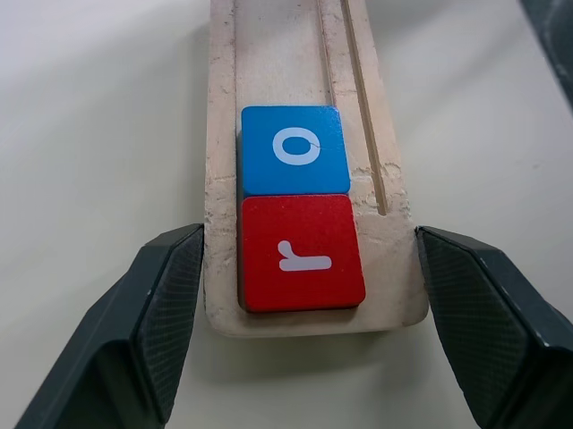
The distance from the camera to the point at (435,281) comes out to 0.09 m.
The distance from the camera to the point at (567,321) comes out to 0.06 m.
The distance from the camera to the point at (405,211) comes out to 0.10 m.
The distance from the camera to the point at (233,306) comes out to 0.09 m.
The distance from the camera to the point at (243,98) comes out to 0.12 m.
The distance from the camera to the point at (441,121) comes out to 0.14 m.
